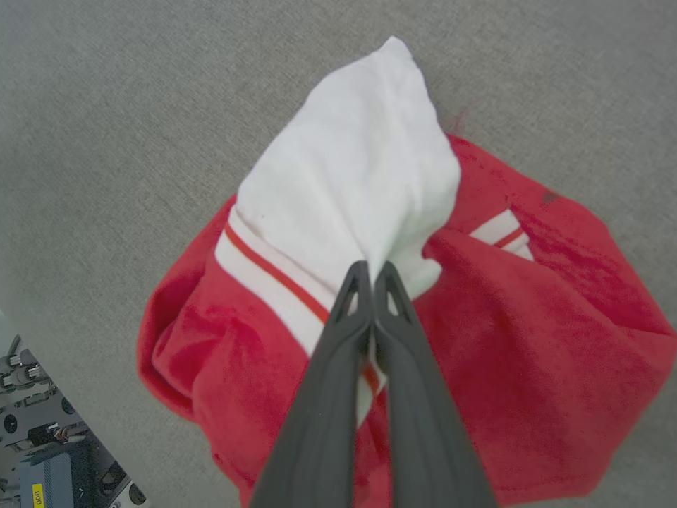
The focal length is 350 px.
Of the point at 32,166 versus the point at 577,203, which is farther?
the point at 32,166

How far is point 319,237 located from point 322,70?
12.4 centimetres

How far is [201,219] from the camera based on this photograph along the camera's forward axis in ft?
0.64

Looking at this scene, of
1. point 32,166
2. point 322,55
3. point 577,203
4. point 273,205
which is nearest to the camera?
point 273,205

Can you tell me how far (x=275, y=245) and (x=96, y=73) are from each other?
0.20m

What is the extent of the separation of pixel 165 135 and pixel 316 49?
100mm

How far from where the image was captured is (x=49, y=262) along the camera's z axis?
9.08 inches

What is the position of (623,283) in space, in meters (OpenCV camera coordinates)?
(0.118, 0.012, 0.131)

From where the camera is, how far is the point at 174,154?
0.20 meters

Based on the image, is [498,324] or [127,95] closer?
[498,324]

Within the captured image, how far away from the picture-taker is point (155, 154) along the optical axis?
0.679 feet

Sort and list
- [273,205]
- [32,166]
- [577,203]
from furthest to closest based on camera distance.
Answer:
[32,166]
[577,203]
[273,205]

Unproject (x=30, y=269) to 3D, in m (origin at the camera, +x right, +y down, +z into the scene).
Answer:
(-0.202, 0.010, 0.236)

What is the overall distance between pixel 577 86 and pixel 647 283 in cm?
10.2

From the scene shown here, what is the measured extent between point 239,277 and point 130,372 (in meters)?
0.14

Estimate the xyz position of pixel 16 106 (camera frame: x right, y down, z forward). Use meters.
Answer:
(-0.222, -0.101, 0.243)

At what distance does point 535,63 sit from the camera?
0.17 metres

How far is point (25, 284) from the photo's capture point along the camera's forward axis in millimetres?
237

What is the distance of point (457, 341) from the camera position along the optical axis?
0.436 ft

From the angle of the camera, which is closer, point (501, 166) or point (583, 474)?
point (583, 474)

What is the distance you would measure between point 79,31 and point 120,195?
0.408ft

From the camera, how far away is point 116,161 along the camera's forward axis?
21.4cm

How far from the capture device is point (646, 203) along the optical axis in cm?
14.7
